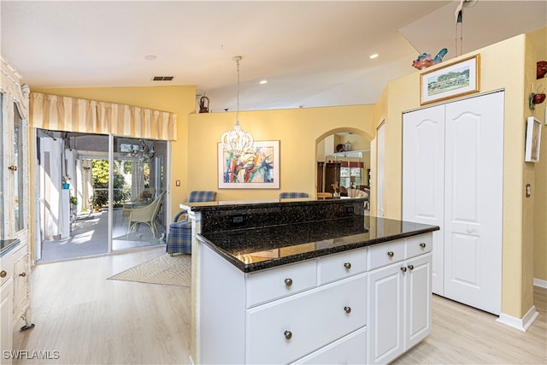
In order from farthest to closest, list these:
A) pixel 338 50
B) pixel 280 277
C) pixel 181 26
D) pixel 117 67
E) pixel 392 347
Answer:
1. pixel 338 50
2. pixel 117 67
3. pixel 181 26
4. pixel 392 347
5. pixel 280 277

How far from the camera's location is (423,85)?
2908mm

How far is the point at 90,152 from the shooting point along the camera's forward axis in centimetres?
446

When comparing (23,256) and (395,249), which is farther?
(23,256)

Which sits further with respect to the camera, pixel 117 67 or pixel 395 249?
pixel 117 67

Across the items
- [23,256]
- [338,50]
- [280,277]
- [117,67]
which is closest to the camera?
[280,277]

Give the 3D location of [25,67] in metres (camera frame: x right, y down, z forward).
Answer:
(-3.00, -1.39, 3.20)

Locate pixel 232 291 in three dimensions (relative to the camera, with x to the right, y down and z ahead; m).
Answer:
(-0.19, 0.51, 1.24)

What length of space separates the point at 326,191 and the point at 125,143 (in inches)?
321

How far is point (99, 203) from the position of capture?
4559mm

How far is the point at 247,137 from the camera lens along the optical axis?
4.70 metres

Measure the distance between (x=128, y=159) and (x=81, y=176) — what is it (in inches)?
30.2

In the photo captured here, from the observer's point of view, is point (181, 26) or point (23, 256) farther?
point (181, 26)

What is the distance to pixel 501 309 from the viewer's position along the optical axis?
92.0 inches

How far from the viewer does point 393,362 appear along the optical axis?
1.81 m

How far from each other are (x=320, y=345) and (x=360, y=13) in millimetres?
3479

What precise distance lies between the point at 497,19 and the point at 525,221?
2.57m

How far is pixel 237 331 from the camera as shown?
1198mm

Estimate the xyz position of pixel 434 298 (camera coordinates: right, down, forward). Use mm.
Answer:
(1696, 1224, 2793)

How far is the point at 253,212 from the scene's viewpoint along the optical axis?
179 centimetres

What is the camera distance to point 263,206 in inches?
72.0

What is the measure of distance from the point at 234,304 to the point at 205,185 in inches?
174

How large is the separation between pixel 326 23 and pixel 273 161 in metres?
2.69
